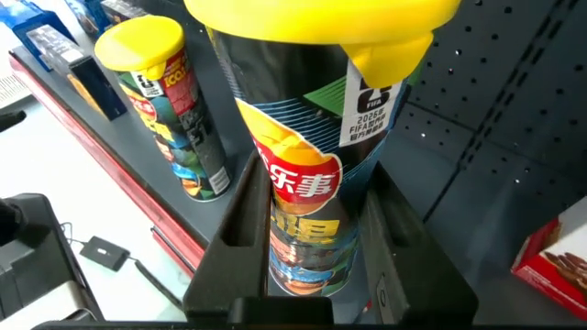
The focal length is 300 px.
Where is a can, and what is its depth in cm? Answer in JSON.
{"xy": [139, 47], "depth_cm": 23.9}
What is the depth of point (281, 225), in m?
0.12
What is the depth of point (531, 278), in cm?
29.9
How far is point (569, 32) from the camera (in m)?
0.26
